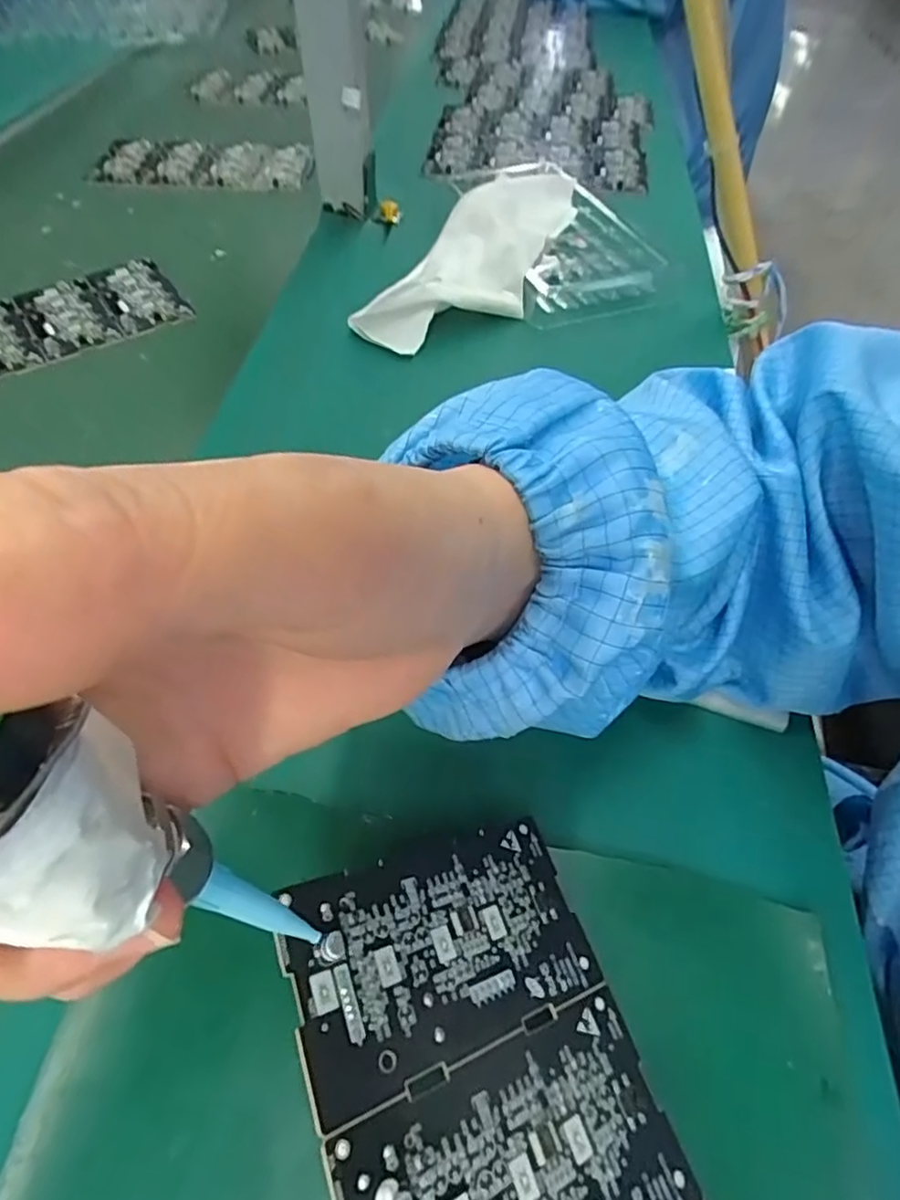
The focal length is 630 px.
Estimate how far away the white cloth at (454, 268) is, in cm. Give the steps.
Edges: (567, 175), (401, 355)
True size ≈ 19.4 cm
Size in pixels = √((567 - 401)² + (355 - 175)²) = 245 px
Depth = focal length · true size / size in pixels = 630 · 19.4 / 245 = 49.9 cm
